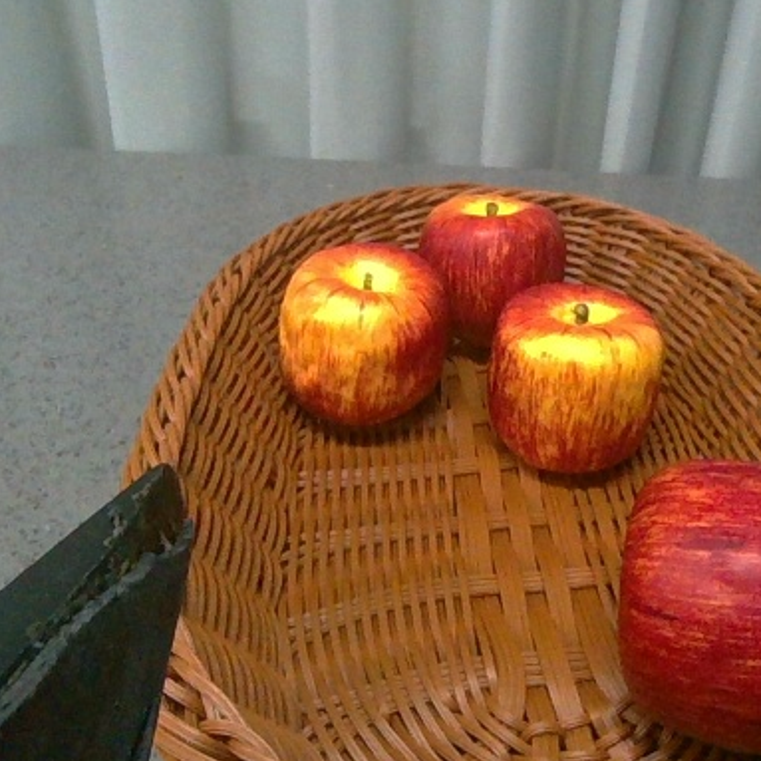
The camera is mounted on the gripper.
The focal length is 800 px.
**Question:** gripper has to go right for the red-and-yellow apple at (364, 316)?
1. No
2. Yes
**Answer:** 1

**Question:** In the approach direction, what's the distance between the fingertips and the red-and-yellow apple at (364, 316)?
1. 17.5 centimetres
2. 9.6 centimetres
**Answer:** 1

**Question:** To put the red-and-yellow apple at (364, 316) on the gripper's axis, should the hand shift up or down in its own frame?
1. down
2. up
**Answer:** 1

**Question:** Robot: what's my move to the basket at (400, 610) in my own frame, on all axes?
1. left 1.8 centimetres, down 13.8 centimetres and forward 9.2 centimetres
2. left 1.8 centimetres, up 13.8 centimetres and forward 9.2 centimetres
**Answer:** 1

